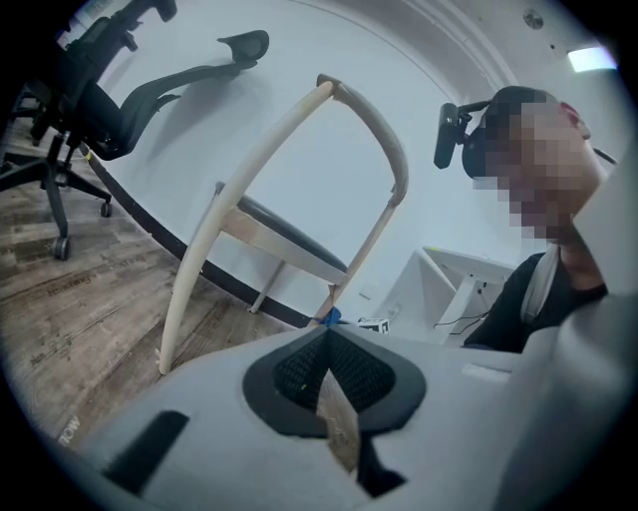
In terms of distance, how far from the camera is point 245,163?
0.548 ft

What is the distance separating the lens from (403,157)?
24.4 centimetres

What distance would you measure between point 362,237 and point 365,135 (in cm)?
55.1

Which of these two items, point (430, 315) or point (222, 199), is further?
point (430, 315)

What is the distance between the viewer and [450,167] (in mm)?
808

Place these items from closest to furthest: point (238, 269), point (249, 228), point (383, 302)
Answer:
point (249, 228) → point (238, 269) → point (383, 302)

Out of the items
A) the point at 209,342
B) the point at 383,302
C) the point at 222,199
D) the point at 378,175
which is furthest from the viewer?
the point at 383,302

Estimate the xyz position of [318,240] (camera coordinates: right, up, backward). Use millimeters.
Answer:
(-21, 62, -701)

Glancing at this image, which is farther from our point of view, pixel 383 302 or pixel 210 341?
pixel 383 302

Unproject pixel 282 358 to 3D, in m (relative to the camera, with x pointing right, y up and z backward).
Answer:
(-0.020, -0.053, -0.065)

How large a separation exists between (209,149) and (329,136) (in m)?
0.577

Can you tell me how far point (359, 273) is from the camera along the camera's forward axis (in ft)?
2.547

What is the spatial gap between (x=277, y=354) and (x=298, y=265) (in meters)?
0.226

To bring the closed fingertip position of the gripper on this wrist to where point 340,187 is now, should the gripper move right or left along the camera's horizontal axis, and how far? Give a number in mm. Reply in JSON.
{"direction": "right", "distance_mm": 75}

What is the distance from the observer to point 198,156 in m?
0.515

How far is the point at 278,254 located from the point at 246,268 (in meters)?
0.478

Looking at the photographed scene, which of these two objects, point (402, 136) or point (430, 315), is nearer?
point (402, 136)

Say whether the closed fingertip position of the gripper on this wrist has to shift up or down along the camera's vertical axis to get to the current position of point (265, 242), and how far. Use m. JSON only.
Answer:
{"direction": "up", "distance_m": 0.072}

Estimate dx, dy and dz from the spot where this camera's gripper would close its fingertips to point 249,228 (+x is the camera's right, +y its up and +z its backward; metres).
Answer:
(-0.116, 0.091, -0.097)

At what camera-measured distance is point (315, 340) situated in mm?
89

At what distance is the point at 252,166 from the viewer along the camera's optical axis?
0.172 metres

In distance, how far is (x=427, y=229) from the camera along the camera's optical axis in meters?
0.837

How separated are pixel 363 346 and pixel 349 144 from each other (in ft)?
2.774

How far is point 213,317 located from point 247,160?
0.541 m

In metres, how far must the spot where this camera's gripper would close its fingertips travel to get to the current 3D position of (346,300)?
0.714

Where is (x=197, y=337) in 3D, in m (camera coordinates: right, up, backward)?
(-0.369, -0.250, -0.335)

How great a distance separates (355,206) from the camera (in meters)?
0.716
